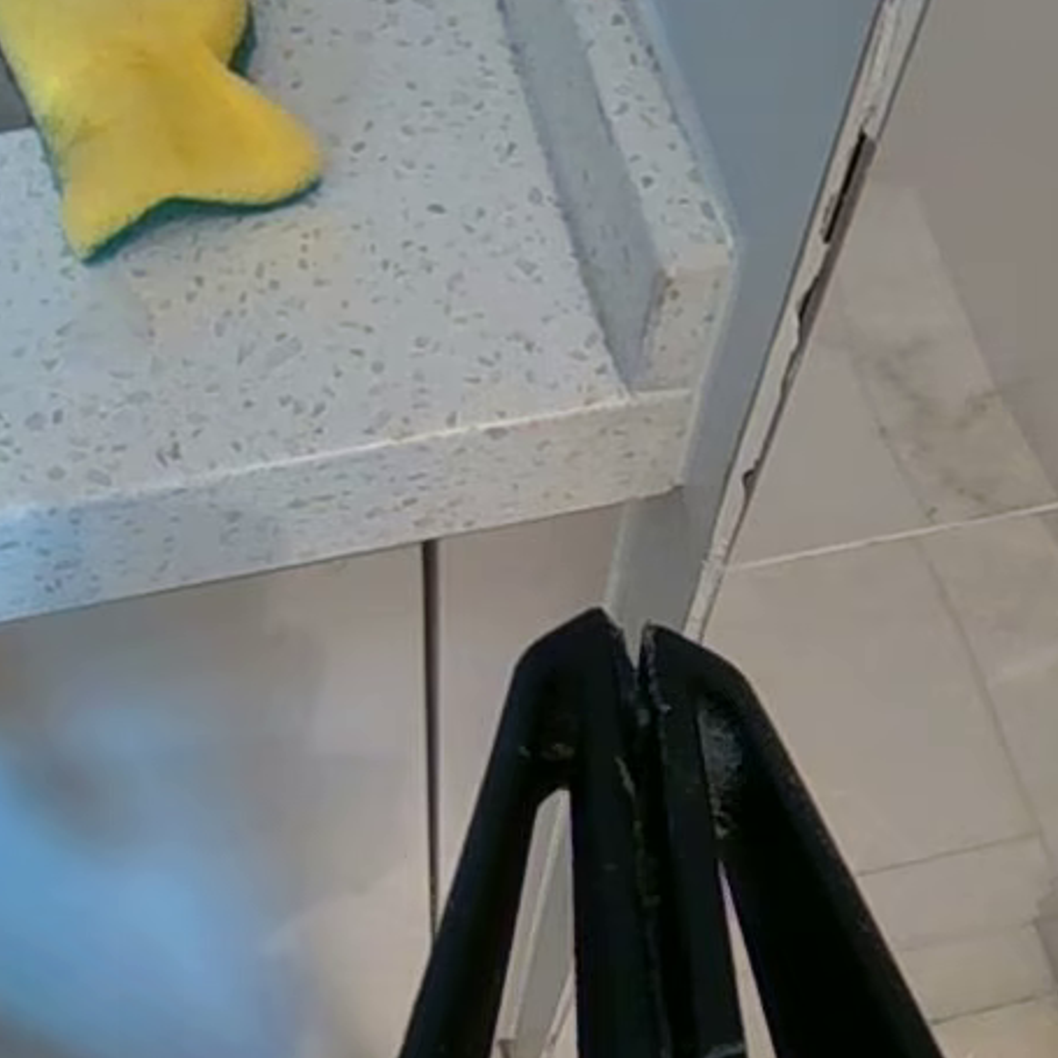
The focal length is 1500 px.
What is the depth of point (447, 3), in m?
0.360
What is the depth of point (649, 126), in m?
0.319
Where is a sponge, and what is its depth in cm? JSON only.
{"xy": [145, 52], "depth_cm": 33.6}
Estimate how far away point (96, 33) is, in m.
0.338
